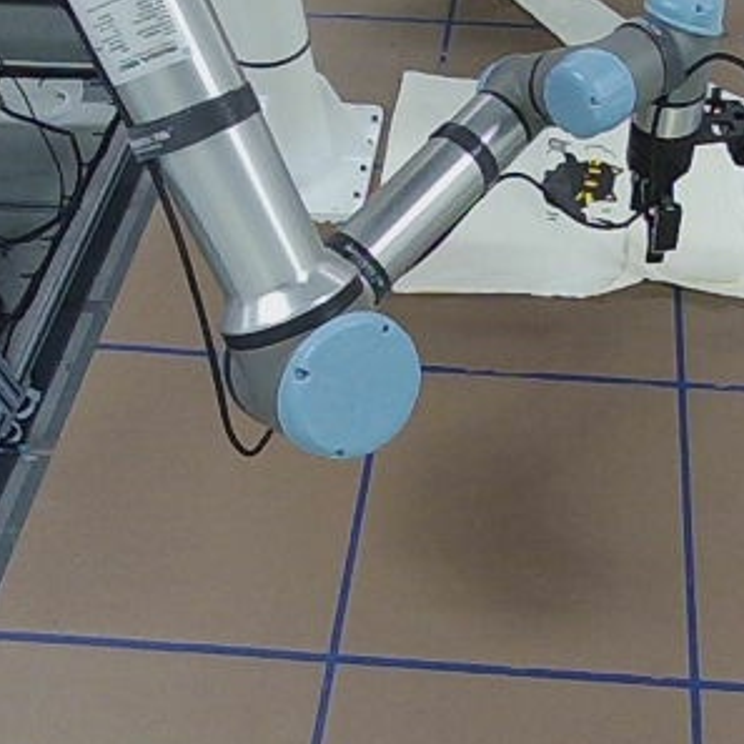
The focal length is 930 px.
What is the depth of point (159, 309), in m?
1.31
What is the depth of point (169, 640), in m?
1.03
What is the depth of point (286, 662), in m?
1.02
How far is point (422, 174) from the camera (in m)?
0.89
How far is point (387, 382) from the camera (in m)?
0.72
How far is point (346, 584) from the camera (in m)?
1.07
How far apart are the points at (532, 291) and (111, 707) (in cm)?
74.7
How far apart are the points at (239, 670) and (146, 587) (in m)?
0.16
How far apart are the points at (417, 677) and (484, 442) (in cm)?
31.1
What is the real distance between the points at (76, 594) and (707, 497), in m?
0.75
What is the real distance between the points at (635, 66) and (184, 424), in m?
0.72
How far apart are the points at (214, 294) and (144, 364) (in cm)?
14.7
